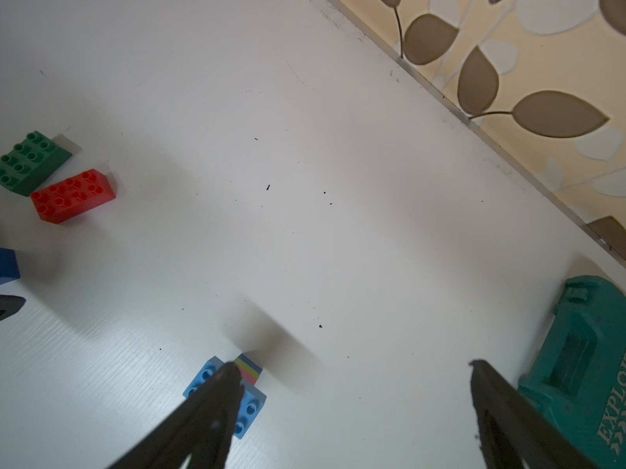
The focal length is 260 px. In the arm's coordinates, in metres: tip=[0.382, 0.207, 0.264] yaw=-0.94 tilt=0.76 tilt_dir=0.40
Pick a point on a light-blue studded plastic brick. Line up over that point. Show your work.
Light-blue studded plastic brick: at (253, 399)
Where the gripper would land: (307, 331)
Gap right in the picture ≈ -0.051 m
Gap up in the picture ≈ -0.052 m
Picture right, in the arm's axes = (cos(yaw), sin(yaw)) = (cos(-0.94), sin(-0.94)) = (0.590, -0.808)
Picture up, in the arm's axes = (-sin(yaw), cos(yaw)) = (0.808, 0.590)
Move = gap right × picture right + gap up × picture up = -0.051 × (0.590, -0.808) + (-0.052) × (0.808, 0.590) = (-0.072, 0.011) m
Goal = tip + move = (0.382, 0.207) + (-0.072, 0.011) = (0.310, 0.218) m
Distance to move = √((-0.072)² + 0.011²) = 0.073 m
Already lined up (within 0.02 m)? 0.073 ≥ 0.02, so no
